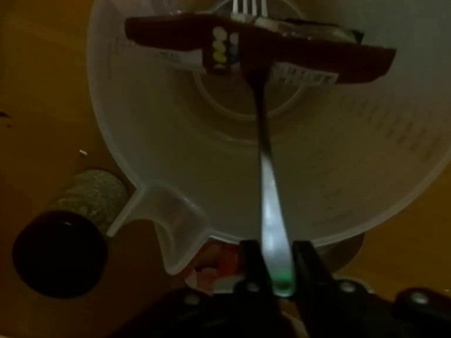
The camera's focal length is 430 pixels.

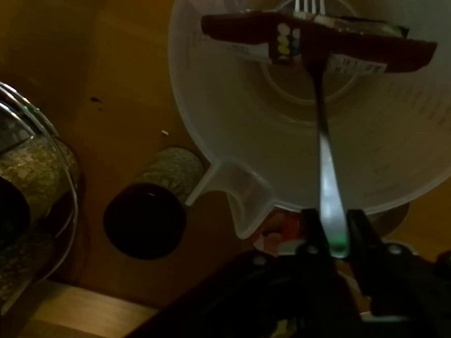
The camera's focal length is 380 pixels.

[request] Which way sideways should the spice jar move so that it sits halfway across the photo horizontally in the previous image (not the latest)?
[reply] right
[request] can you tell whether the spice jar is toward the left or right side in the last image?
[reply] left
